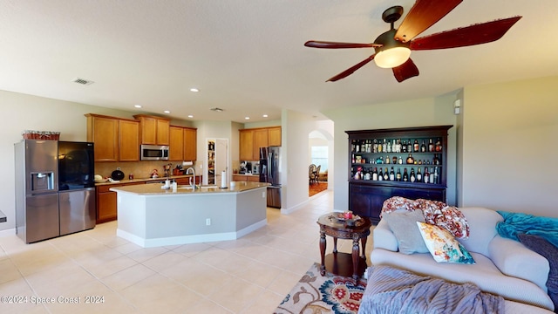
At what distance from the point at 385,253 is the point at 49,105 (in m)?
6.32

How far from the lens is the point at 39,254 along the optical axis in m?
3.25

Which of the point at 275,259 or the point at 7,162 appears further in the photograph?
the point at 7,162

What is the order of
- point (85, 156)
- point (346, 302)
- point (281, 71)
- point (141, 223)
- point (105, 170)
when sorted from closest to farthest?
point (346, 302) → point (281, 71) → point (141, 223) → point (85, 156) → point (105, 170)

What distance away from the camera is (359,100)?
454cm

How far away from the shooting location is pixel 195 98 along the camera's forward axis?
439 centimetres

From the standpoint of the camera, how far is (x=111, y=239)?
12.5ft

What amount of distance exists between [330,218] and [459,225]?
1.35m

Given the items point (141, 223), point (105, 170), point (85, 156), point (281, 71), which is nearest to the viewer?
point (281, 71)

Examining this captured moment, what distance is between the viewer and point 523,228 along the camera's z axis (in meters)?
2.05

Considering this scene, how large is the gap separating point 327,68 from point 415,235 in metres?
2.17

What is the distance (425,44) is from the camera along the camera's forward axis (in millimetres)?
1650

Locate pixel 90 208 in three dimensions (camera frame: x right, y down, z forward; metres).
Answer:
(-3.71, 1.02, 4.32)

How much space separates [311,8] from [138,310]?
123 inches

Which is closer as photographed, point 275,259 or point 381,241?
point 381,241

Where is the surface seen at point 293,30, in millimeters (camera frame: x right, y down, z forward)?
(133, -1170, 2027)

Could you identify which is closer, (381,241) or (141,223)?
(381,241)

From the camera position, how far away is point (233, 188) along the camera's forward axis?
387 centimetres

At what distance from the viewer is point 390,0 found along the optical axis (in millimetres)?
1652

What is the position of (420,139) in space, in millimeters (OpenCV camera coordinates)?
(2826, -356, 4383)

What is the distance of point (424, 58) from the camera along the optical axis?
2.61 m

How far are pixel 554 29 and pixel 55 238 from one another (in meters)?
7.23

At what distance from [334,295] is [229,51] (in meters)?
2.85
